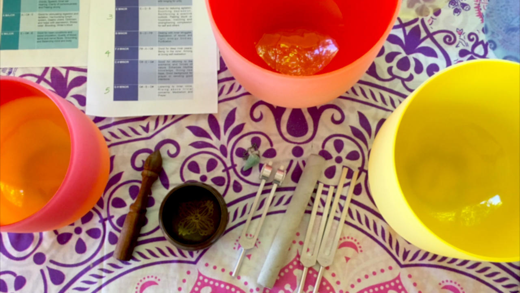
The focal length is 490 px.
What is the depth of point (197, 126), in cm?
77.7
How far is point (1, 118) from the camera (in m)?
0.758
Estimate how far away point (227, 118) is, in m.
0.778
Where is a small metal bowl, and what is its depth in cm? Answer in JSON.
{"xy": [193, 216], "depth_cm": 74.0}
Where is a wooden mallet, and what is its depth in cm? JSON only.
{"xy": [137, 208], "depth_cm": 72.4}
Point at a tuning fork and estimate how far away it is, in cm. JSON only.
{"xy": [252, 237], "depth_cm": 72.9}
